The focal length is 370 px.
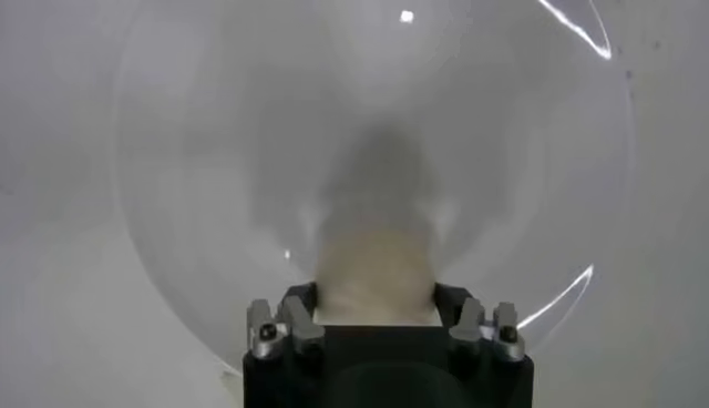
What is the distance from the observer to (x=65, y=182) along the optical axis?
23.1 cm

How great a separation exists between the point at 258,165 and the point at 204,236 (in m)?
0.056

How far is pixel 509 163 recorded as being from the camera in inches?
9.74

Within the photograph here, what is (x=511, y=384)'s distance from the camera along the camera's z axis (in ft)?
0.446

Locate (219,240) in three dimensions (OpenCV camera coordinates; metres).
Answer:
(-0.088, 0.020, 0.233)

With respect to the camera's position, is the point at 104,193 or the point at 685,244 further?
the point at 685,244

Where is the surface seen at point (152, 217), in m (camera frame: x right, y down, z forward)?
(-0.126, 0.006, 0.223)

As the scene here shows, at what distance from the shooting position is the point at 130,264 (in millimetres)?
237

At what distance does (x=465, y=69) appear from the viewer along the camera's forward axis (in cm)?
24.0

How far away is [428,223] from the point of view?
0.246m

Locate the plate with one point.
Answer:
[198,166]

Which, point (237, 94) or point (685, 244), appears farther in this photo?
point (685, 244)

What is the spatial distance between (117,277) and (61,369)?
7.1cm

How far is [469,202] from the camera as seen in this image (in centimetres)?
24.8

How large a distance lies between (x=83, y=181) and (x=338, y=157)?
16.3cm

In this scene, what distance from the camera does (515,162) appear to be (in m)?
0.248

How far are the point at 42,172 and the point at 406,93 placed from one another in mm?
236

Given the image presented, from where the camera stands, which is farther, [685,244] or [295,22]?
[685,244]
